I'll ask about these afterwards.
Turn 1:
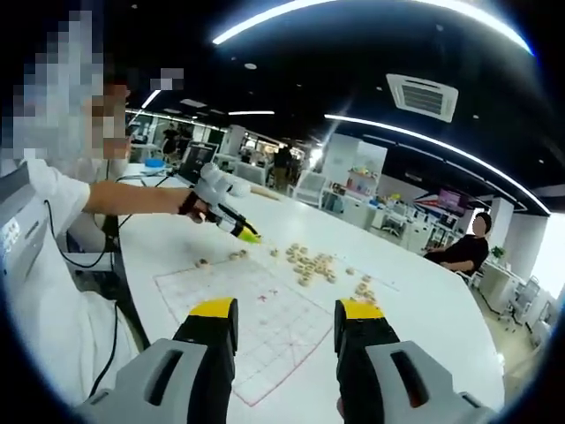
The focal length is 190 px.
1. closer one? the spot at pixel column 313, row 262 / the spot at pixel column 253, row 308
spot at pixel column 253, row 308
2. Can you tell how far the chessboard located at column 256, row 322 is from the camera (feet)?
0.9
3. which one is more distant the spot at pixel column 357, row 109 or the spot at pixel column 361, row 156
spot at pixel column 361, row 156
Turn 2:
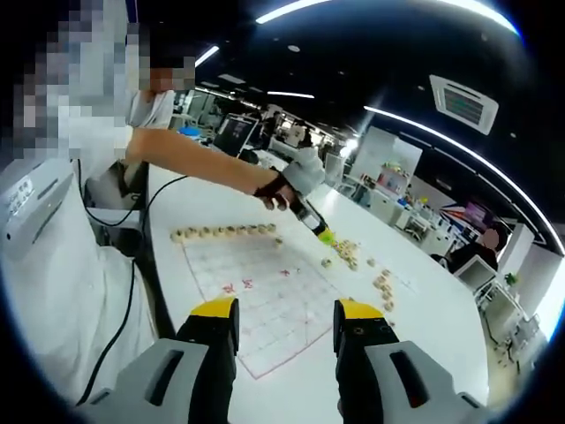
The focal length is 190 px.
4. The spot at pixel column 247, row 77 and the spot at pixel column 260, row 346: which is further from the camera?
spot at pixel column 247, row 77
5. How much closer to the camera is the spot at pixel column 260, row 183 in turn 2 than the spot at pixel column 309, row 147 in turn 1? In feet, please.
15.0
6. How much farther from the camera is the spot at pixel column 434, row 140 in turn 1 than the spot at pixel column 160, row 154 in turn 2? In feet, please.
8.0
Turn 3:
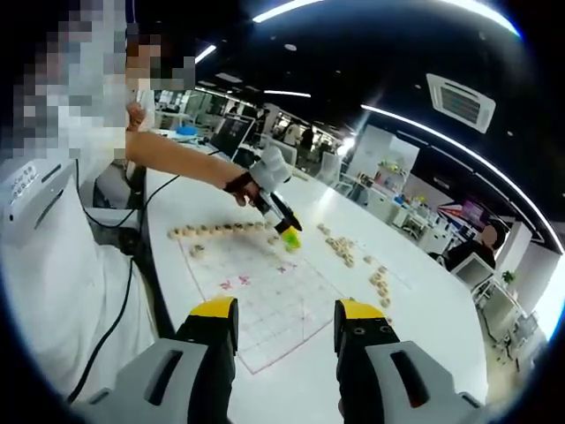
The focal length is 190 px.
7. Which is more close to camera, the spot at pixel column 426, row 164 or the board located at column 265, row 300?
board located at column 265, row 300
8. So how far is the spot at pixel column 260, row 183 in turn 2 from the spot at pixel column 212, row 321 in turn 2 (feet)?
1.0
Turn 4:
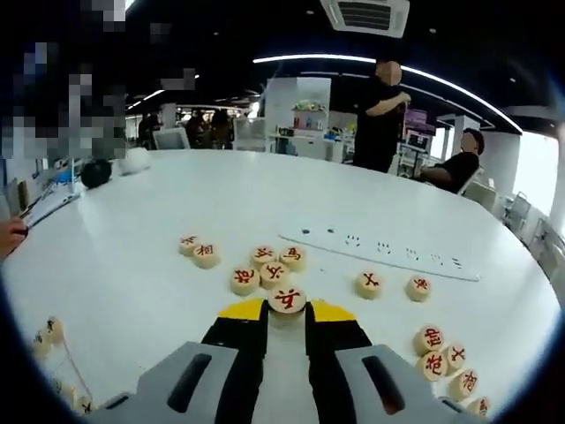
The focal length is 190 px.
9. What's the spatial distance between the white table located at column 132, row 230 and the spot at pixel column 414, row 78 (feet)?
17.7
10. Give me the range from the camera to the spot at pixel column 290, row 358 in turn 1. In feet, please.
0.7
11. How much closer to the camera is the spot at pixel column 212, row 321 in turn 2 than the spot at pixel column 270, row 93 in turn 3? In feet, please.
15.0
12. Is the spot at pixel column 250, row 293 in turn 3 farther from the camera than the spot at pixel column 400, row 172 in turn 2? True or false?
False.
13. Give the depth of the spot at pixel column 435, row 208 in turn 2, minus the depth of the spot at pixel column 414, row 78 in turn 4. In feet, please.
4.1
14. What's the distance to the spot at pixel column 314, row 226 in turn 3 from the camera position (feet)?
2.0
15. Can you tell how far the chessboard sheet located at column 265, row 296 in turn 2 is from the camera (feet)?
0.9
